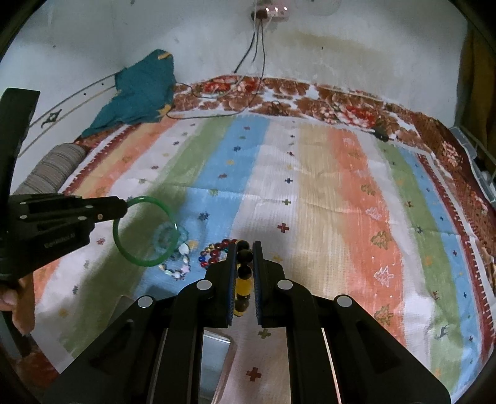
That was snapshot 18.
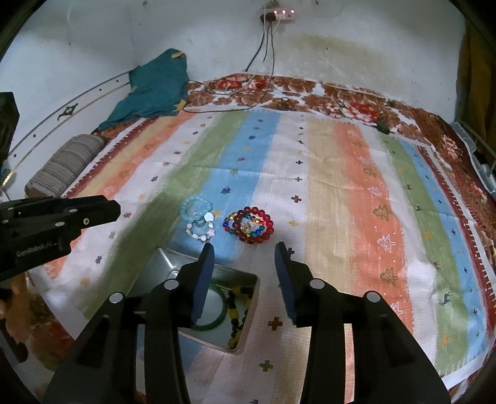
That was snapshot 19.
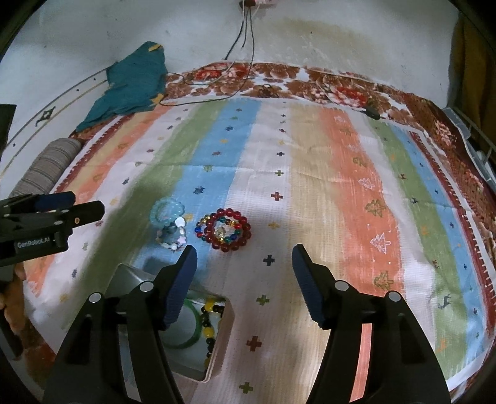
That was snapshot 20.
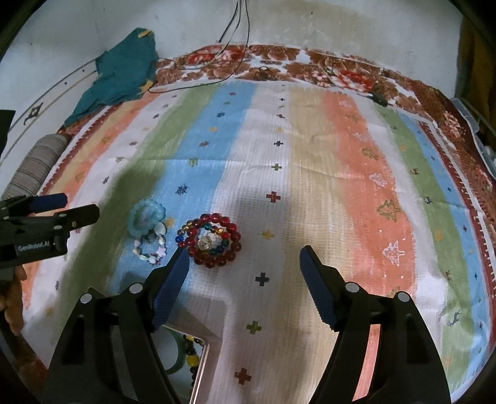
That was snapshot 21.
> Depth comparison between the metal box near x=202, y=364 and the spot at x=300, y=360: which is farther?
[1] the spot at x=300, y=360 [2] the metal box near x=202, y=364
[1] the spot at x=300, y=360
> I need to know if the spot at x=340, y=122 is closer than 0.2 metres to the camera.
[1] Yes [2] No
[2] No
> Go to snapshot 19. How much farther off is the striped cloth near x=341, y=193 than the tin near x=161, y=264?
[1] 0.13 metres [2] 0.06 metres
[1] 0.13 metres
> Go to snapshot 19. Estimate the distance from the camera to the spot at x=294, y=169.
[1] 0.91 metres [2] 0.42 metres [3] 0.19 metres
[2] 0.42 metres
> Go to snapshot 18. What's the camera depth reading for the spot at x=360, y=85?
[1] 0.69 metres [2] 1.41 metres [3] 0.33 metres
[1] 0.69 metres
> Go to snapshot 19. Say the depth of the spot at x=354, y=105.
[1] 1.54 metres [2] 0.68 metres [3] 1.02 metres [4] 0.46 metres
[2] 0.68 metres
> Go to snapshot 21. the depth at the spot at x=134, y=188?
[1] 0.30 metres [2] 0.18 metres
[1] 0.30 metres
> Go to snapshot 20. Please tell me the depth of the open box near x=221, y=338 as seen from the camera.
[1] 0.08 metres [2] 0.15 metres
[2] 0.15 metres
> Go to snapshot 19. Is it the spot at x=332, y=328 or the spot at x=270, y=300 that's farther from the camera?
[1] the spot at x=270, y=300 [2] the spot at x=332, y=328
[1] the spot at x=270, y=300
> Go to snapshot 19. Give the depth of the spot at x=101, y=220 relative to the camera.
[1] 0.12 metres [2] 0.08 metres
[1] 0.12 metres
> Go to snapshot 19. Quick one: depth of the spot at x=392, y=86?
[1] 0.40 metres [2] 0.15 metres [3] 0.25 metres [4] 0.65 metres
[4] 0.65 metres
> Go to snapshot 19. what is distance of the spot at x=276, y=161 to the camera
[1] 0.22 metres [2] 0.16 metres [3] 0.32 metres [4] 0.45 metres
[4] 0.45 metres
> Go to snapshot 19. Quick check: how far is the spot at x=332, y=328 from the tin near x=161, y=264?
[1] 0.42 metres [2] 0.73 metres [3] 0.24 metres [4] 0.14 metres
[3] 0.24 metres
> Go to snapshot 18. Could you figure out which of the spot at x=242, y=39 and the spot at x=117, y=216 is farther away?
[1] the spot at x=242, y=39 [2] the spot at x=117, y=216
[1] the spot at x=242, y=39
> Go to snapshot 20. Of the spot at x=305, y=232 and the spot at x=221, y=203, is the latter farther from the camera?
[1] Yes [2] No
[1] Yes
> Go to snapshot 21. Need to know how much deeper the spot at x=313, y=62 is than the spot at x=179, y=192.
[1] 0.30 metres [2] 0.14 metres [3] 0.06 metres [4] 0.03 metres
[1] 0.30 metres
